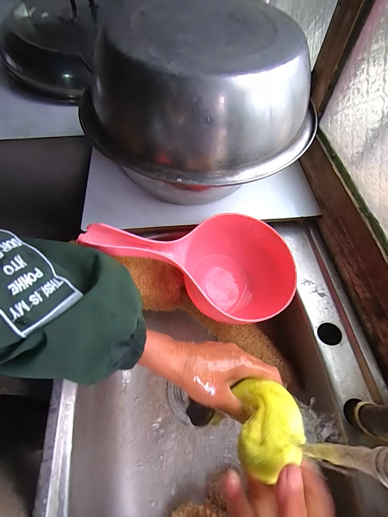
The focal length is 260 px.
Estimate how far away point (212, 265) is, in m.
0.304
